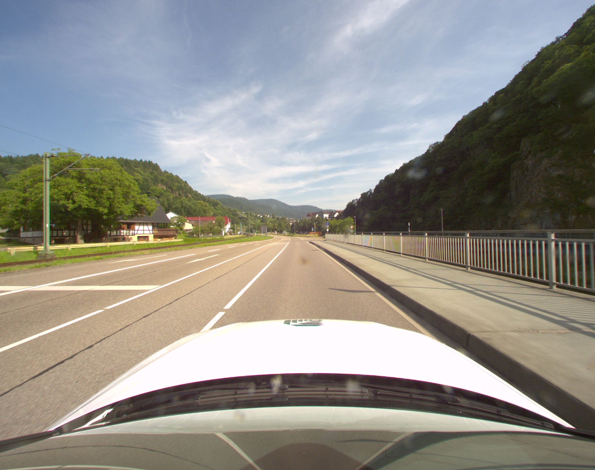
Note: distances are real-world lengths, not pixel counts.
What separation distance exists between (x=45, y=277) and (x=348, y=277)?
418 inches

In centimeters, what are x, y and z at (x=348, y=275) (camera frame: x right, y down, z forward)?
(179, 137, 819)

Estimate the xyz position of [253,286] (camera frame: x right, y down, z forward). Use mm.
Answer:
(-1222, 1422, 6650)

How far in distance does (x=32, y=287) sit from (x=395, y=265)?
11.3 meters

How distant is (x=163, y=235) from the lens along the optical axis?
5010cm

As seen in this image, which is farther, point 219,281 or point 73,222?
point 73,222

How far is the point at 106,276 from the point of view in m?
8.53

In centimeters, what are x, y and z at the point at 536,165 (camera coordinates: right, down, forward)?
(7176, -2050, 6923)

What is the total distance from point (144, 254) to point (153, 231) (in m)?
34.7

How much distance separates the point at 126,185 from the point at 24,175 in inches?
427

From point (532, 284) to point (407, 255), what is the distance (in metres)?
6.57

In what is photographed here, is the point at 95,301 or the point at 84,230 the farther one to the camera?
the point at 84,230

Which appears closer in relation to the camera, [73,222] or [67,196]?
[67,196]

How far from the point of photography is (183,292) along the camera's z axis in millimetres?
6148

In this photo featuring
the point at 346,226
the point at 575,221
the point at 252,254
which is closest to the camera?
the point at 252,254

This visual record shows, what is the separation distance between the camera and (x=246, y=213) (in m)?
66.8

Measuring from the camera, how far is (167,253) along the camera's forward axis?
62.3 ft

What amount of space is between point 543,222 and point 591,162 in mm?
15414

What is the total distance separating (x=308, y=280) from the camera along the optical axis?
292 inches

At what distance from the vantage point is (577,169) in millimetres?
49037

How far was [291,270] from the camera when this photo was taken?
928 cm

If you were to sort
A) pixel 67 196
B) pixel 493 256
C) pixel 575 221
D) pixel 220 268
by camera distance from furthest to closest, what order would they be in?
1. pixel 575 221
2. pixel 67 196
3. pixel 220 268
4. pixel 493 256

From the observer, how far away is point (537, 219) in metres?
50.5
